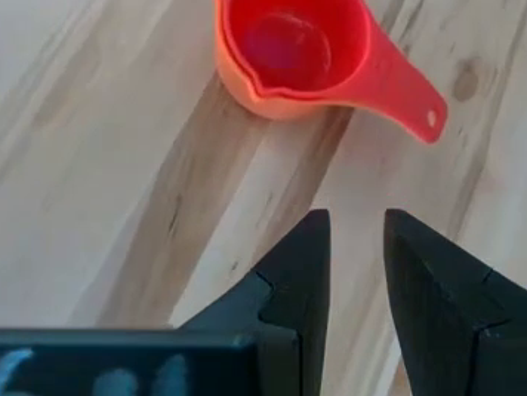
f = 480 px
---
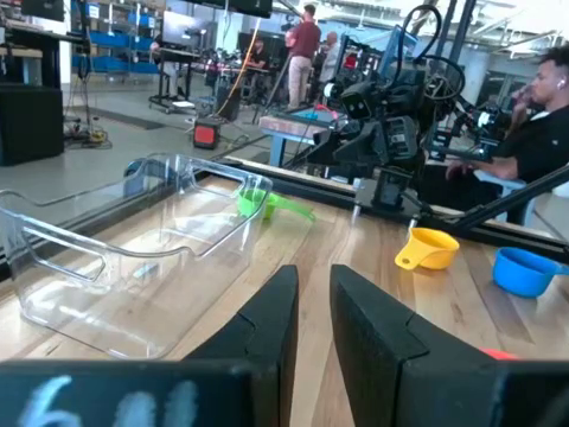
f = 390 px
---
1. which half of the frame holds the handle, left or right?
left
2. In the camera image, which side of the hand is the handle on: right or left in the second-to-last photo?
right
